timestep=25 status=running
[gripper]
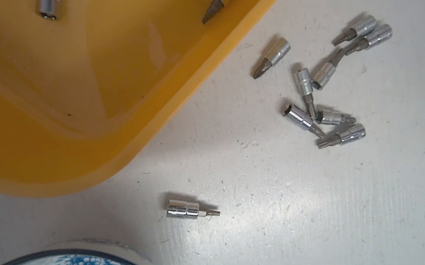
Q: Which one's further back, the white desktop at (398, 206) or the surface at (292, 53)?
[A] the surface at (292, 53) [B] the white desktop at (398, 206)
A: B
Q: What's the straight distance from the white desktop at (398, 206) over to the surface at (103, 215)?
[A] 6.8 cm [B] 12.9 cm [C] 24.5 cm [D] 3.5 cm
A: C
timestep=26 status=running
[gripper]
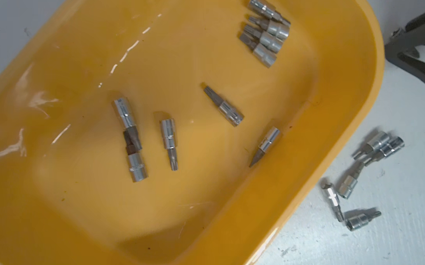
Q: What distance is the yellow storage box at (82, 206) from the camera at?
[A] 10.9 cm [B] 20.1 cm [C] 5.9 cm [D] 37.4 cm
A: B
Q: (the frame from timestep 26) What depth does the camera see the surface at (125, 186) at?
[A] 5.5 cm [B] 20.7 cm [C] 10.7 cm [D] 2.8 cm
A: B
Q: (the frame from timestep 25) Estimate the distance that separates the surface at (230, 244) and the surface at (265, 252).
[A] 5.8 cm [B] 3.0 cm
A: B
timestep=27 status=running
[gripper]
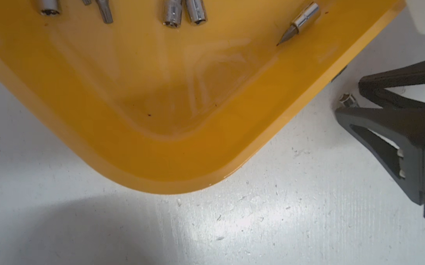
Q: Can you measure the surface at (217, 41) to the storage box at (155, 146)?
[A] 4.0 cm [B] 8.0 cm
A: B
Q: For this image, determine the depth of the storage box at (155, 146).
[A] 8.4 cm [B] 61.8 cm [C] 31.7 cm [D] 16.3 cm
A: D
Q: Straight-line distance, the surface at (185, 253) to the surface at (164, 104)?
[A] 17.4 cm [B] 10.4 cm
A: B
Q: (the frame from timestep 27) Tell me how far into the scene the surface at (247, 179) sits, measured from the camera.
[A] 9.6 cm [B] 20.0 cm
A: B
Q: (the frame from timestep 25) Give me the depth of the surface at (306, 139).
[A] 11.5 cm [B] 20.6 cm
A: B
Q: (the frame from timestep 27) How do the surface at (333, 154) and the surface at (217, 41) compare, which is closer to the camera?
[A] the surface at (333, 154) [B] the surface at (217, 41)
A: B
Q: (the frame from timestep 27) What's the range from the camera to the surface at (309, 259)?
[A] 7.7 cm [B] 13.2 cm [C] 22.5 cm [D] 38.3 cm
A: C
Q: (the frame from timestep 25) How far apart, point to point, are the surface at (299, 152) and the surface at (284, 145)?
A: 1.4 cm
